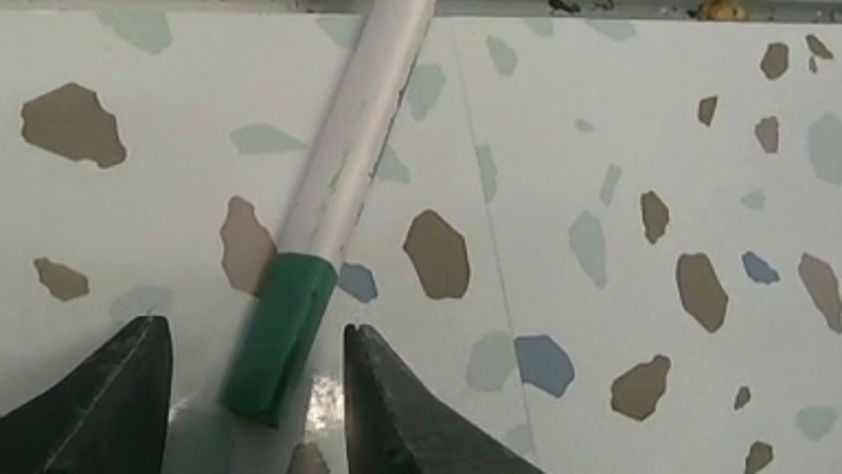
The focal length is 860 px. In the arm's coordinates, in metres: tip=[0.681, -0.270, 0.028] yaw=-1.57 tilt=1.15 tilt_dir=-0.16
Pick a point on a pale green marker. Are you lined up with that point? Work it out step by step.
Pale green marker: at (299, 286)
Where the gripper would land if lowered vertically: (241, 346)
Error right in the image ≈ 0.011 m
Error up in the image ≈ 0.011 m
Image right, in the arm's axes = (cos(yaw), sin(yaw)) = (cos(-1.57), sin(-1.57)) = (0.001, -1.000)
Image up, in the arm's axes = (-sin(yaw), cos(yaw)) = (1.000, 0.001)
Move = error right × image right + error up × image up = 0.011 × (0.001, -1.000) + 0.011 × (1.000, 0.001) = (0.011, -0.011) m
Target = tip + move = (0.681, -0.270) + (0.011, -0.011) = (0.692, -0.281) m
Distance to move = √(0.011² + (-0.011)²) = 0.016 m
Lined up (within 0.02 m)? 0.016 < 0.02, so yes
